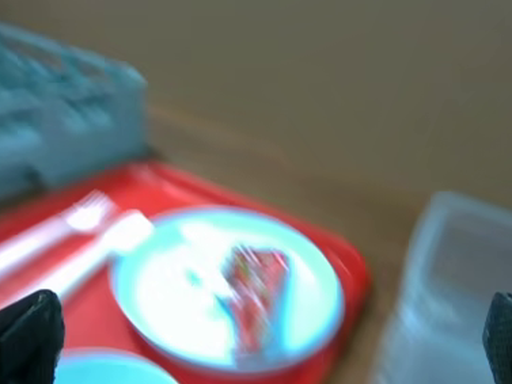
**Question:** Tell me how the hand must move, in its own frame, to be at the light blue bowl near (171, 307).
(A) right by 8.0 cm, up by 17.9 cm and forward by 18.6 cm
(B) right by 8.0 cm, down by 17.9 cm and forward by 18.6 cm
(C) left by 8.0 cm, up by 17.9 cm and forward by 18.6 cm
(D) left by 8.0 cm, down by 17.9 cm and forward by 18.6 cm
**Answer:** D

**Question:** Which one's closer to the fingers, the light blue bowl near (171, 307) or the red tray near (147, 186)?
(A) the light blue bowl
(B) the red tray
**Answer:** A

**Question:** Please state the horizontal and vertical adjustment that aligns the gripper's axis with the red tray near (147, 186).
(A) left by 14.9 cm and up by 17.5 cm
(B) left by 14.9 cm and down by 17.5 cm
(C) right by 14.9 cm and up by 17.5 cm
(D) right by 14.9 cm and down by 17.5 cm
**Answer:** B

